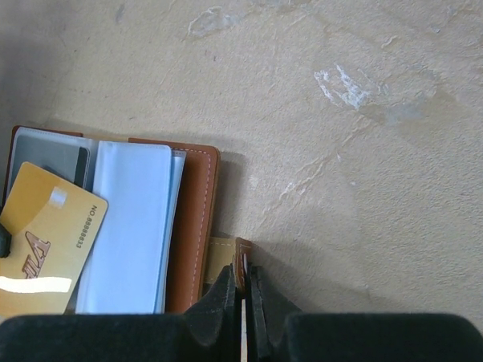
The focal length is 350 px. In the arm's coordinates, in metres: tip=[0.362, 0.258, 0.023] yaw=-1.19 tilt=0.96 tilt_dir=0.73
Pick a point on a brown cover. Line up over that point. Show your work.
Brown cover: at (192, 225)
Spot straight below the gripper: (253, 257)
Gap right in the image ≈ -0.025 m
Gap up in the image ≈ 0.014 m
Image right, in the arm's axes = (cos(yaw), sin(yaw)) = (cos(-1.19), sin(-1.19)) = (0.372, -0.928)
Image up, in the arm's axes = (-sin(yaw), cos(yaw)) = (0.928, 0.372)
Move = gap right × image right + gap up × image up = -0.025 × (0.372, -0.928) + 0.014 × (0.928, 0.372) = (0.004, 0.028) m
Target = tip + move = (0.362, 0.258) + (0.004, 0.028) = (0.366, 0.286) m
Distance to move = √(0.004² + 0.028²) = 0.028 m
Lined up already (within 0.02 m)? 0.028 ≥ 0.02, so no
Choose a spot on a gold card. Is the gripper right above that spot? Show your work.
Gold card: at (52, 213)
Spot straight below the gripper: (253, 257)
Gap right in the image ≈ -0.105 m
Gap up in the image ≈ 0.020 m
Image right, in the arm's axes = (cos(yaw), sin(yaw)) = (cos(-1.19), sin(-1.19)) = (0.372, -0.928)
Image up, in the arm's axes = (-sin(yaw), cos(yaw)) = (0.928, 0.372)
Move = gap right × image right + gap up × image up = -0.105 × (0.372, -0.928) + 0.020 × (0.928, 0.372) = (-0.020, 0.105) m
Target = tip + move = (0.362, 0.258) + (-0.020, 0.105) = (0.342, 0.363) m
Distance to move = √((-0.020)² + 0.105²) = 0.107 m
Lined up (within 0.02 m)? 0.107 ≥ 0.02, so no
